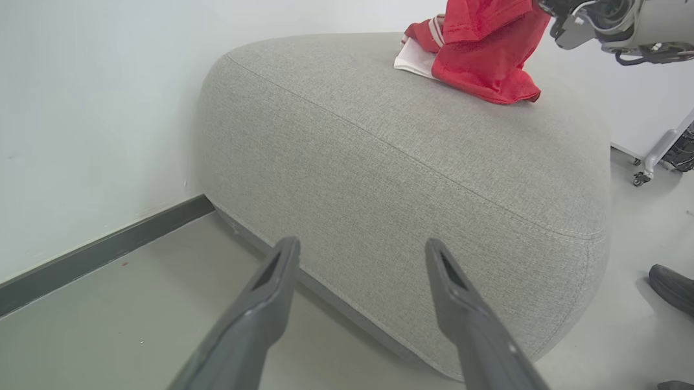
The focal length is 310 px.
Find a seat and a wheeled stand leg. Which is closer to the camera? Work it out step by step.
Seat: at (409, 144), depth ≈ 33.4 cm
Wheeled stand leg: at (658, 152), depth ≈ 135.0 cm
Compare the depths: 33.4 < 135.0
Closer to the camera: seat
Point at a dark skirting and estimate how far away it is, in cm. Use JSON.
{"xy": [72, 267], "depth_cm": 45.9}
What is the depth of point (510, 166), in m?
0.328
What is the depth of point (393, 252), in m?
0.360
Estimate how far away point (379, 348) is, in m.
0.522
